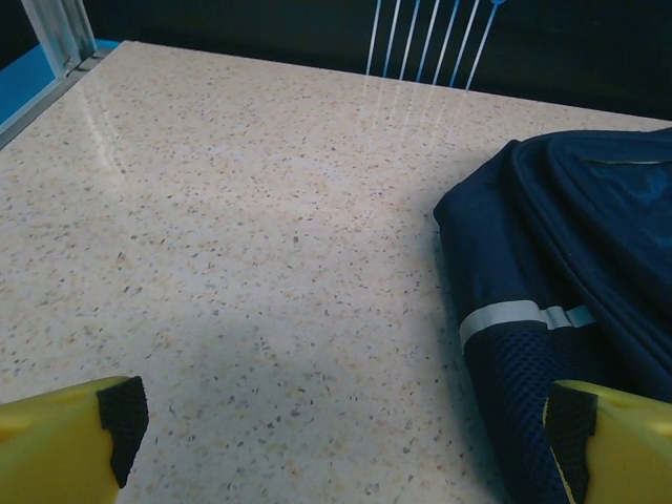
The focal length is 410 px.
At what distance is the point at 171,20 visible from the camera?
0.424 metres

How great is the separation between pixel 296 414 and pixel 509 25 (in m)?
0.411

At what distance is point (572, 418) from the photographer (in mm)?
83

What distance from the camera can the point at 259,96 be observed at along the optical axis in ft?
1.232

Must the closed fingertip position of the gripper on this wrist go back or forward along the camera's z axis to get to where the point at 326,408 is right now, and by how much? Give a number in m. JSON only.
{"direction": "forward", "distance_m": 0.098}

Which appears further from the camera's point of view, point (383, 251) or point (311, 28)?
point (311, 28)

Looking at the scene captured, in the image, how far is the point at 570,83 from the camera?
17.05 inches

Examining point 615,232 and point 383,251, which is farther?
point 383,251

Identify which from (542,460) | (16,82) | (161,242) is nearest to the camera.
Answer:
(542,460)

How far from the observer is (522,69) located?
428mm

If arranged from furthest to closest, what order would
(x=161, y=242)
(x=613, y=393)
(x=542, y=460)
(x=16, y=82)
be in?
(x=16, y=82) > (x=161, y=242) > (x=542, y=460) > (x=613, y=393)

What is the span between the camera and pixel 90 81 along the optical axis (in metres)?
0.363

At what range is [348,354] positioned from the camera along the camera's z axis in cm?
21.2

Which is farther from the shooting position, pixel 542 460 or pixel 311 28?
pixel 311 28

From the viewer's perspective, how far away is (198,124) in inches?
13.21

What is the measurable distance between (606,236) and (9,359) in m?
0.282

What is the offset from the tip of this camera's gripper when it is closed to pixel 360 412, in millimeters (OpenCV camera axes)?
(10, 42, 99)

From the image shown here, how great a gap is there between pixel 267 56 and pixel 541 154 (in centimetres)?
32.3

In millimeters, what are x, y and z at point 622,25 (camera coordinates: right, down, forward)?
(277, -218, 391)

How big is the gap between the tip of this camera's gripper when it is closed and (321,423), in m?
0.104

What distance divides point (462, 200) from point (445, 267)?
0.147ft

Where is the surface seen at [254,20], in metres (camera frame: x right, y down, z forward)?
(-0.084, -0.238, 0.418)

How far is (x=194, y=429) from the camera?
7.05 inches

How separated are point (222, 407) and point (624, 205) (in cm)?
22.1

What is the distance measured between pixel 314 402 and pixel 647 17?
466mm

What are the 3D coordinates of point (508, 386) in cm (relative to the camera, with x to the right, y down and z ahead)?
(7.1, 5.6, 16.7)

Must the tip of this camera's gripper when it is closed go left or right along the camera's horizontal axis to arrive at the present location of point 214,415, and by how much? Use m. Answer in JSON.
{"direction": "left", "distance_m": 0.056}
